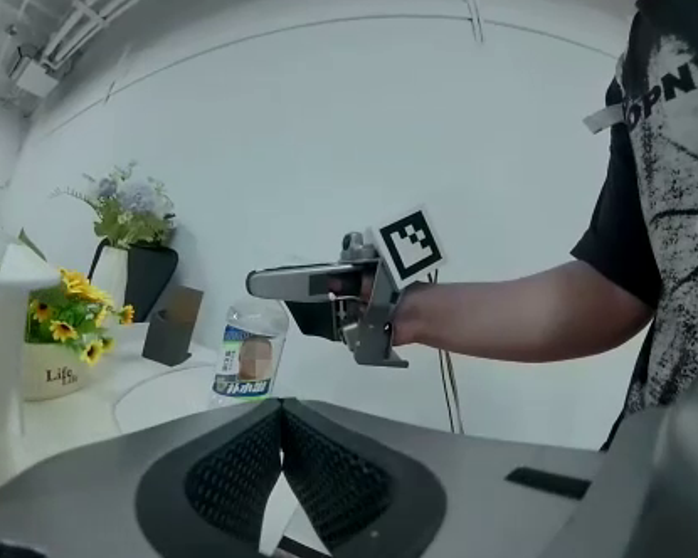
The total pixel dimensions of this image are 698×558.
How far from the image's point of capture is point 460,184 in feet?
2.498

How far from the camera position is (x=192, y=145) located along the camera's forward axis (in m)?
0.952

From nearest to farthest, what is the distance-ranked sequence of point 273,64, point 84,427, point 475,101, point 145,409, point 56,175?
point 84,427 < point 145,409 < point 475,101 < point 273,64 < point 56,175

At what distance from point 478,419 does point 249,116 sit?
1.353 metres

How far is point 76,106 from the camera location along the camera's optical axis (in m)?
1.357

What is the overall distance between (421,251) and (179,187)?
1153 mm

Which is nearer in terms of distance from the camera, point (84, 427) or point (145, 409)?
point (84, 427)

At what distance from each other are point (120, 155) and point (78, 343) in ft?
5.358

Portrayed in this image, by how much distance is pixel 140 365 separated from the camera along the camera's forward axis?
0.370 m

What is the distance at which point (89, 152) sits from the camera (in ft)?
3.834

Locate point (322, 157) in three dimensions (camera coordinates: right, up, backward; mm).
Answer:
(-79, 426, -839)

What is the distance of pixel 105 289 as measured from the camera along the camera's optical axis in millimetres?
328

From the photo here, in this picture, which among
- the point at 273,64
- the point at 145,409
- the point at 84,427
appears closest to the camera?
the point at 84,427

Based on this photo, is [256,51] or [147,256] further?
[256,51]

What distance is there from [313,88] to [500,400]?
1238 millimetres

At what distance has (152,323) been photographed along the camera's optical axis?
1.365 feet

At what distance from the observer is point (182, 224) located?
924mm

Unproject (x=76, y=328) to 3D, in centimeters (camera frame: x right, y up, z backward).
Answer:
(-32.6, -6.5, -19.5)

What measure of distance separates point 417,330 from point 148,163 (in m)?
1.489

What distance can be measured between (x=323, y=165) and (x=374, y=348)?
742 mm

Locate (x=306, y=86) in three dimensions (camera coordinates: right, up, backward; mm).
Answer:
(-128, 774, -870)

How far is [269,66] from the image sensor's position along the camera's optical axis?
910 mm
